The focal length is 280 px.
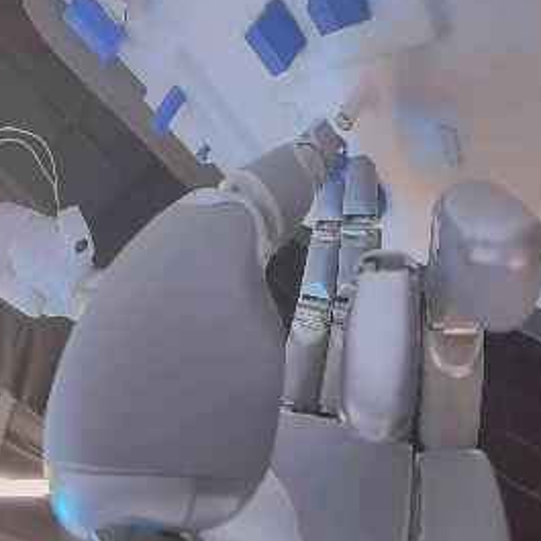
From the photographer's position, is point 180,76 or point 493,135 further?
point 180,76

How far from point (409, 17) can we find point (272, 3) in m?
0.06

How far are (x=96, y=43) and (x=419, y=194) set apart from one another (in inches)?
12.26

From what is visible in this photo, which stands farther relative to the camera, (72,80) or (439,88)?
(72,80)

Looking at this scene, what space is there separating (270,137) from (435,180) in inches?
5.20

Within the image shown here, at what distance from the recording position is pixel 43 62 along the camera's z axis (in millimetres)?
839

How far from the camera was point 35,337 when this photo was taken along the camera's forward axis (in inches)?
44.01

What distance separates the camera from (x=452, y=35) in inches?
2.95

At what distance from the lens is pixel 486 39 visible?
0.219 feet

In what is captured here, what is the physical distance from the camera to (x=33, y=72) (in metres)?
0.84

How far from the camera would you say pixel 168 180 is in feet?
4.25

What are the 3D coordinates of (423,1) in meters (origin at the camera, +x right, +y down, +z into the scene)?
(0.052, -0.071, 0.068)

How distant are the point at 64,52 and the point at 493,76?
827 mm

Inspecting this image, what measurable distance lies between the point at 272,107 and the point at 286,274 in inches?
35.83

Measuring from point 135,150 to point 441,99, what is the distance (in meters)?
1.35

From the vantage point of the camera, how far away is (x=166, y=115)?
0.742 feet

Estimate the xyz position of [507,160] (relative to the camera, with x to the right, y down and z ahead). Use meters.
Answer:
(0.108, -0.038, 0.095)

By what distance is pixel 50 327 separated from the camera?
115.2 centimetres

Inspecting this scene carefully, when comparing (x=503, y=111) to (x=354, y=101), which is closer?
(x=503, y=111)

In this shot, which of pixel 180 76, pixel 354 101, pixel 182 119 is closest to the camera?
pixel 354 101

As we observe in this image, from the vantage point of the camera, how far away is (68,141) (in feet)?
3.31

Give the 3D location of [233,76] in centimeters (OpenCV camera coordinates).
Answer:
(-2.6, -11.2, 18.1)

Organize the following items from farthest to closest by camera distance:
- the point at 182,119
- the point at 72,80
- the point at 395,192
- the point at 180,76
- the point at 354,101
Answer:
the point at 72,80
the point at 182,119
the point at 180,76
the point at 395,192
the point at 354,101
